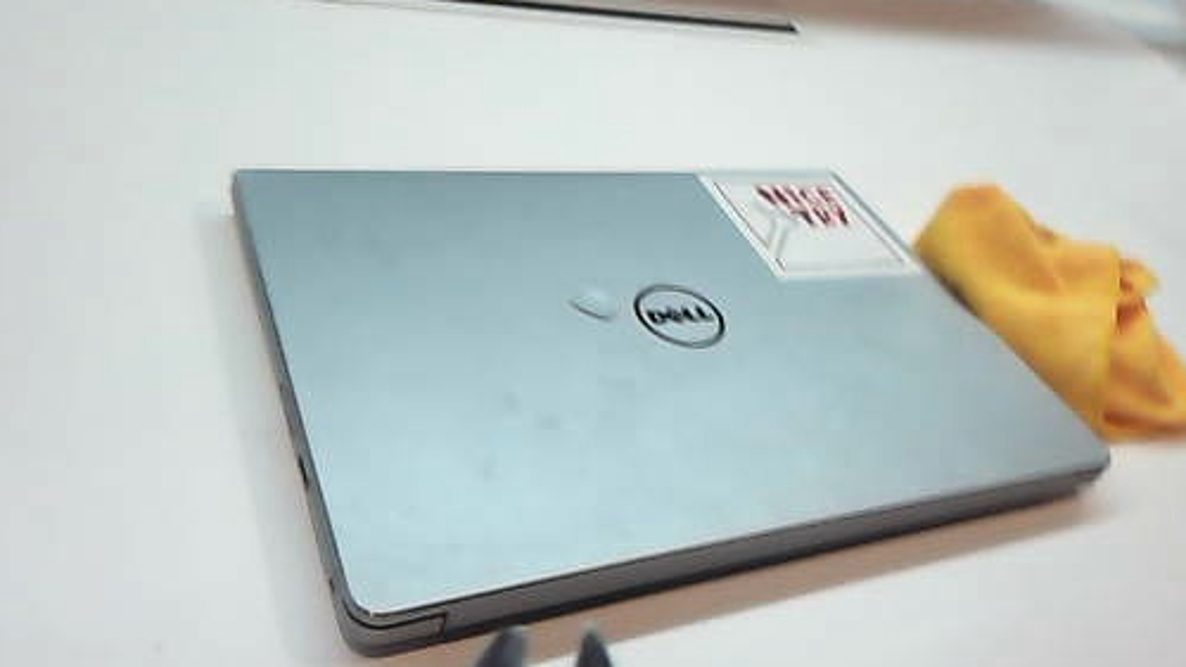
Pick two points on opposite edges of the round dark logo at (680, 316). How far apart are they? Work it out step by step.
Physical size ≈ 4.0 cm
Endpoints: (637, 294), (722, 337)
Size in pixels = √((722 − 637)² + (337 − 294)²) = 95 px
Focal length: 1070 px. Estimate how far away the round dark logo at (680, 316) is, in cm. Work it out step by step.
Depth = focal length × physical size / size in pixels = 1070 × 4.0 / 95 = 45.1 cm
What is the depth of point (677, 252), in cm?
49.6
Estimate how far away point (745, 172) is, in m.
0.583
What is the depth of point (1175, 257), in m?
0.696
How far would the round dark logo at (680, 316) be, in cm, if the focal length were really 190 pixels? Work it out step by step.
Depth = focal length × physical size / size in pixels = 190 × 4.0 / 95 = 8.0 cm
